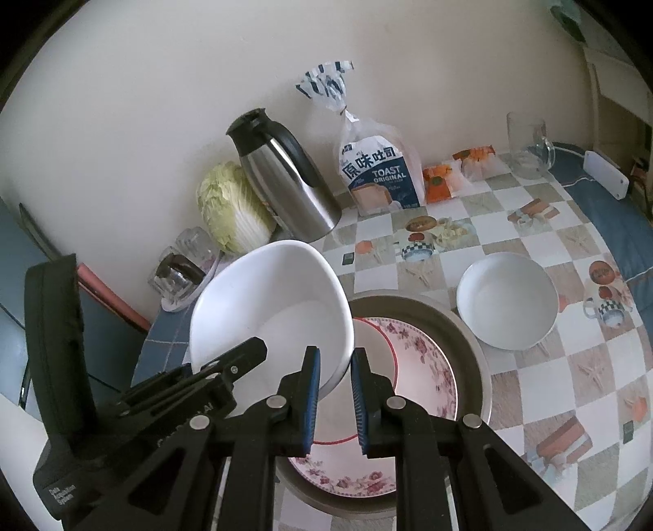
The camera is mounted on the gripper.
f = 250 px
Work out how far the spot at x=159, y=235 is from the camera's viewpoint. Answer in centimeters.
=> 73.9 cm
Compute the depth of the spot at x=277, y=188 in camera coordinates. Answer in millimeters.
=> 416 mm
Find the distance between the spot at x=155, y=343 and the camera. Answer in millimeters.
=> 566 mm
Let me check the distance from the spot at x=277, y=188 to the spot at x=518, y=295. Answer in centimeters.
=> 40.5 cm
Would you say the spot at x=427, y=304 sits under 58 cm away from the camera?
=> yes
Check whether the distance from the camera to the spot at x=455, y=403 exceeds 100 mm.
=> yes
